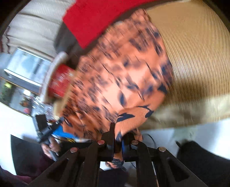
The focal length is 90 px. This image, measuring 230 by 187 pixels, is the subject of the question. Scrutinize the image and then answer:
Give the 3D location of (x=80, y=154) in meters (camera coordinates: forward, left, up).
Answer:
(0.059, 0.030, -0.044)

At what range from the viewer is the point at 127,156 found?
0.198 feet

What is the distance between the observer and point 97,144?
69 mm

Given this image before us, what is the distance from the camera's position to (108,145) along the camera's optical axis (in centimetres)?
7.2

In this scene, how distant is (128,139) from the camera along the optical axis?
8.0 centimetres

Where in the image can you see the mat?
(194, 50)

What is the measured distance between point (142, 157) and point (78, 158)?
1.92 inches

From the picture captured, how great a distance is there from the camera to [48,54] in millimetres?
1080

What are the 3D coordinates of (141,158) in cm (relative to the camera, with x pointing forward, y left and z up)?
(5.1, -1.7, -4.0)

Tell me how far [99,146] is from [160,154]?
5.1 centimetres

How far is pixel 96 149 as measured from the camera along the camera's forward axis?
62 millimetres

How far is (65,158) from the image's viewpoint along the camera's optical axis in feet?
0.160

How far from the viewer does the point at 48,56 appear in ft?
3.660
